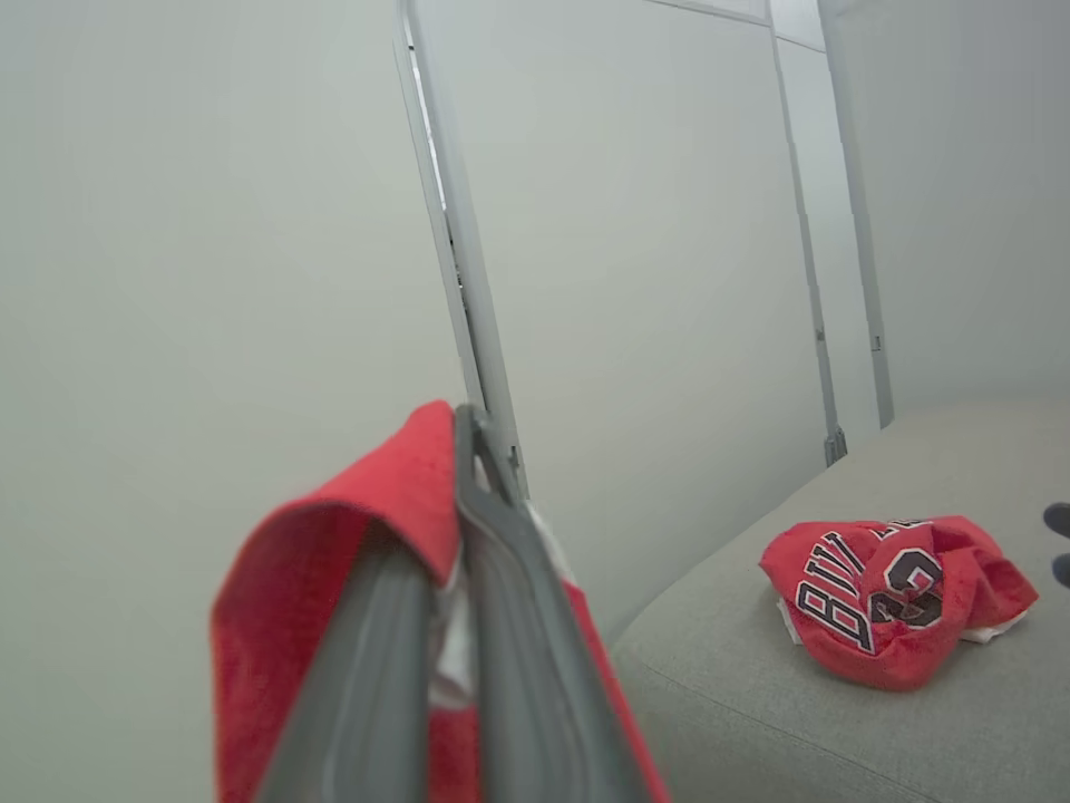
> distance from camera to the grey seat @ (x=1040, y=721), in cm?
I'd estimate 34.7 centimeters.
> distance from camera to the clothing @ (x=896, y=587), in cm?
I'd estimate 41.7 centimeters.
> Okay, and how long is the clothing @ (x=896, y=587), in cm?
17.6 centimeters, roughly.
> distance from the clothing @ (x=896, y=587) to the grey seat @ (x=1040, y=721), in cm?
Close to 11.6 centimeters.
